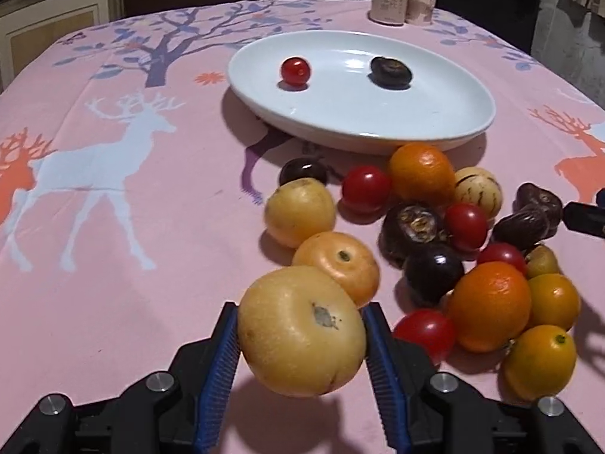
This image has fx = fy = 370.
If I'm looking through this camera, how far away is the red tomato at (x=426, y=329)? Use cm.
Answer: 15.0 centimetres
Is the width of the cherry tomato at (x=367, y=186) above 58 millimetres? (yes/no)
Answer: no
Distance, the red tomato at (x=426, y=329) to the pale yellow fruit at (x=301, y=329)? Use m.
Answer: 0.076 metres
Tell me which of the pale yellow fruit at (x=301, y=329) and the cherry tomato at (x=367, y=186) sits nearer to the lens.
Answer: the pale yellow fruit
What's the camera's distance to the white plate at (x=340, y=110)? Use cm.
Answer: 32.0 centimetres
